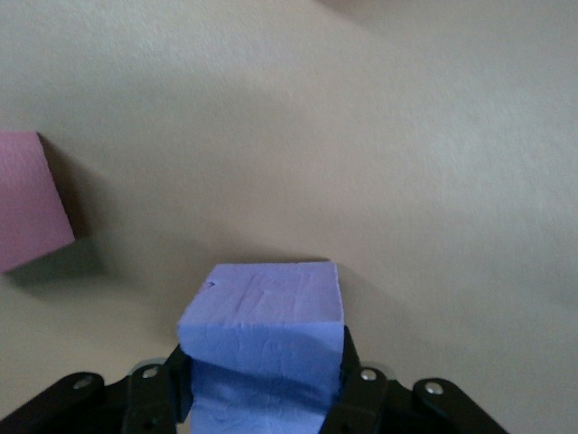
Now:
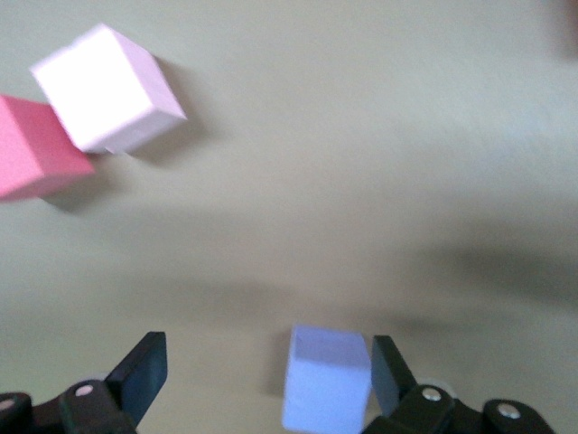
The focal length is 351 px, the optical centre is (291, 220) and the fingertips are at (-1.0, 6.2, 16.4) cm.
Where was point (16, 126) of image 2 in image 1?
out of view
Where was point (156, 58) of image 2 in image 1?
[39, 135]
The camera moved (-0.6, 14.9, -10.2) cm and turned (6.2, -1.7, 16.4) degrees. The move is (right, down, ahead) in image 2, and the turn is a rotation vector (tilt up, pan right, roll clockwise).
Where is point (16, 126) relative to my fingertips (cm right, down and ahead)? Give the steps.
Same point in image 1: out of view, so can't triangulate
Depth ~ 24.0 cm
Right of the camera ~ -19.0 cm
Down from the camera ~ -6.5 cm
Offset = (right, down, depth) - fingertips = (-19.0, -6.5, 24.0) - (-1.0, 6.2, 16.4) = (-18.0, -12.7, 7.6) cm
Between the fingers? no
